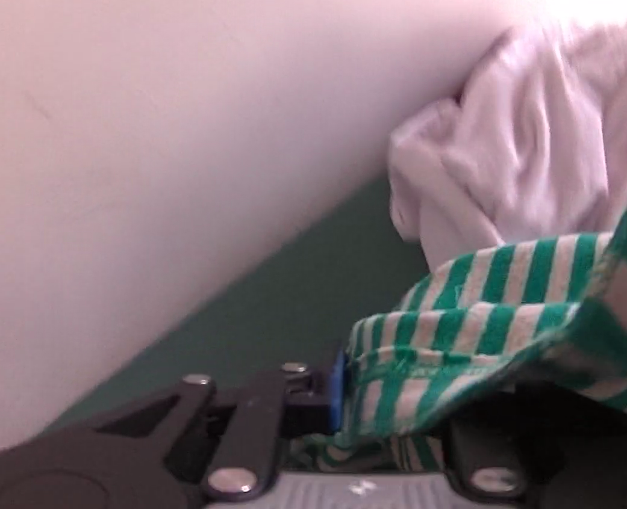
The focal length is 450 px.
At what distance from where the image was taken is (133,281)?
1.287ft

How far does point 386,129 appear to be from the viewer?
1.506 ft

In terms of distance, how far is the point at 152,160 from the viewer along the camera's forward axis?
0.364 metres

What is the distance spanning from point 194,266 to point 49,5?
0.889 feet

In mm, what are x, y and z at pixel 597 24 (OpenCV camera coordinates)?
(215, -179, 262)

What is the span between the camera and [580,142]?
0.240 metres

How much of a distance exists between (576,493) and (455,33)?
509 mm

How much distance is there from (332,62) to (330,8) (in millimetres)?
54

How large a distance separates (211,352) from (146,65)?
0.786 ft

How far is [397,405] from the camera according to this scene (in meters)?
0.098

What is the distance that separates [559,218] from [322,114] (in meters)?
0.260

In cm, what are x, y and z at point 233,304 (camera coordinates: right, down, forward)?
(-7.0, 4.3, 38.5)

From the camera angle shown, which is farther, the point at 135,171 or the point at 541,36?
the point at 135,171

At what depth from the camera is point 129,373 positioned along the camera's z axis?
1.229 feet

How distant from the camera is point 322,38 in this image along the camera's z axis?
39.0 cm

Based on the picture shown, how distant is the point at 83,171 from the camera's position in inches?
13.31

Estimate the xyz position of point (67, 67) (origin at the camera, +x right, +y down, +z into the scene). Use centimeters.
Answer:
(-20.3, -14.6, 29.9)

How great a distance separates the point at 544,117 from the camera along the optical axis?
248mm

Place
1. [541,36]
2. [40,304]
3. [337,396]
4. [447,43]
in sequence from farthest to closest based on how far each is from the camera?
[447,43] > [40,304] > [541,36] > [337,396]

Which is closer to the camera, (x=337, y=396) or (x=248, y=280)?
(x=337, y=396)

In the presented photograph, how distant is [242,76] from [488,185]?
0.789ft

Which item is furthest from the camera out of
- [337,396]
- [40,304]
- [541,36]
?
[40,304]
